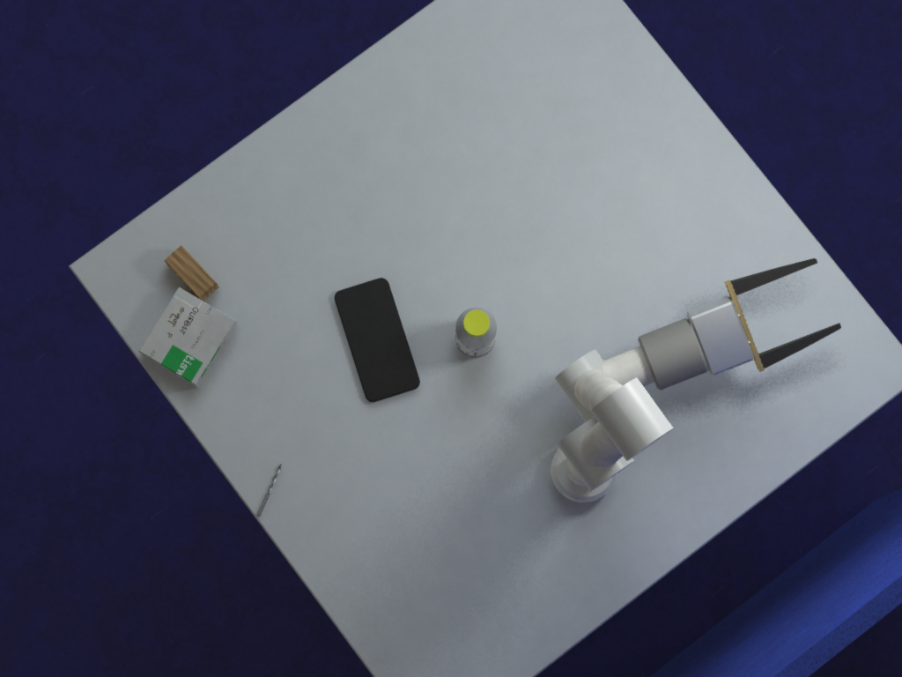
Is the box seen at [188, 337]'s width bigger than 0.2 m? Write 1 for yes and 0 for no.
0
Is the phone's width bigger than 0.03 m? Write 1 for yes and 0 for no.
1
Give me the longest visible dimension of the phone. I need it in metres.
about 0.14 m
